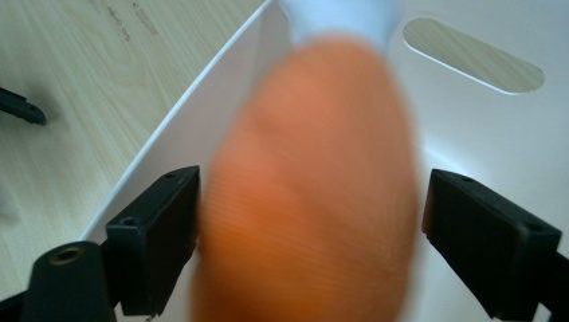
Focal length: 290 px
Query: The bin wall located at (470, 134) nearer to the lens than the slot handle located at (473, 63)?
1. Yes
2. No
Result: 1
Query: what depth is pixel (400, 73) at
1. 221mm
2. 459mm
Result: 1
Query: Estimate depth: pixel (122, 140).
1. 543mm
2. 1151mm
3. 257mm
Result: 3
Query: Can you tell how far pixel (114, 118) is from the camera?
1. 399mm
2. 263mm
Result: 2
Query: which one closer to camera, pixel (219, 93) or pixel (58, 169)?
1. pixel (58, 169)
2. pixel (219, 93)
Result: 2
Query: Need depth of pixel (228, 108) from the camera.
1. 126mm
2. 69mm
Result: 1
